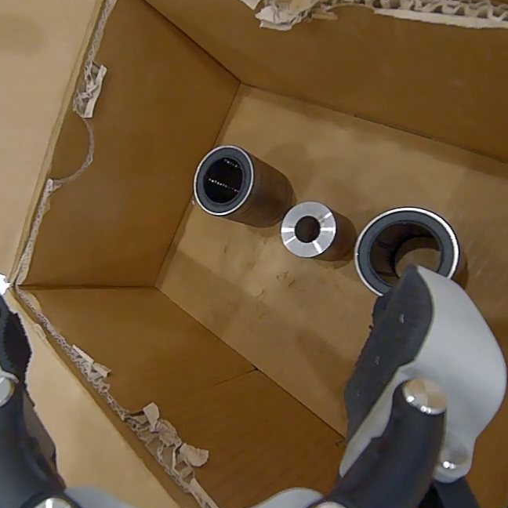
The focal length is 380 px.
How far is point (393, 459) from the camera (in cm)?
6.4
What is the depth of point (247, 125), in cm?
33.9
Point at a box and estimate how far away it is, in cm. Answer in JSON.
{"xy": [499, 54], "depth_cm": 12.4}
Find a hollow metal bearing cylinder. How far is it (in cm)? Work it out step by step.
Location: (255, 183)
Opposite edges: (225, 217), (260, 160)
Apparent span = sqrt((260 - 225)**2 + (217 - 160)**2) = 67 px
Actual span ~ 4.6 cm
Depth = focal length * actual span / apparent span = 380 * 4.6 / 67 = 26.1 cm
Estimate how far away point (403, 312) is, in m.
0.09
